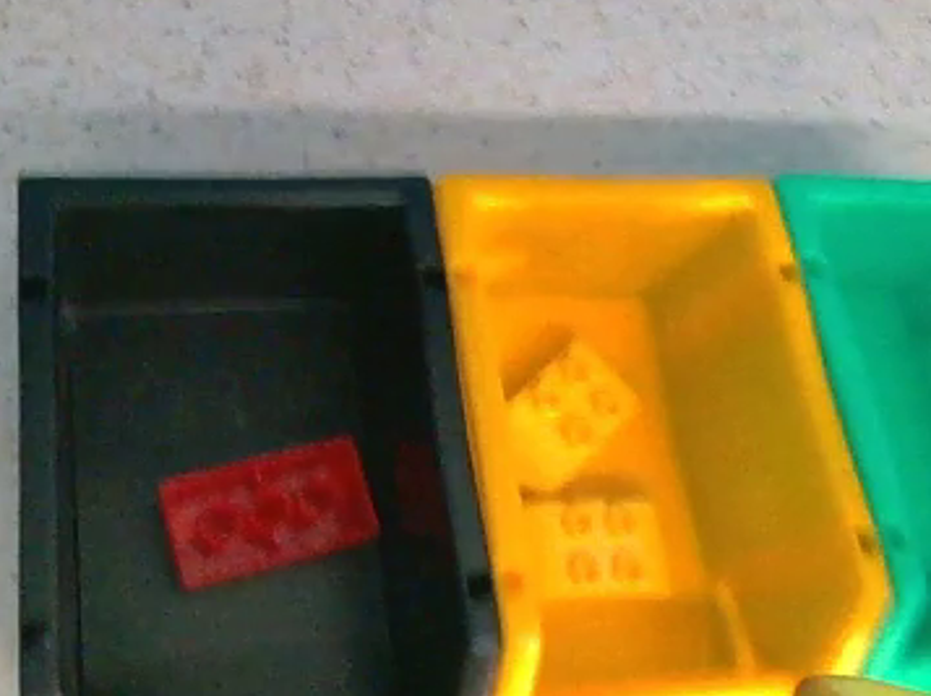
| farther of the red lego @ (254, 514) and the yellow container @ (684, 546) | the yellow container |
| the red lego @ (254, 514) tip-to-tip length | 6.3 cm |
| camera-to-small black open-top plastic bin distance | 35.9 cm |
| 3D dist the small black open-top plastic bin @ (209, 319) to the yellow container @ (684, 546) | 19.0 cm |
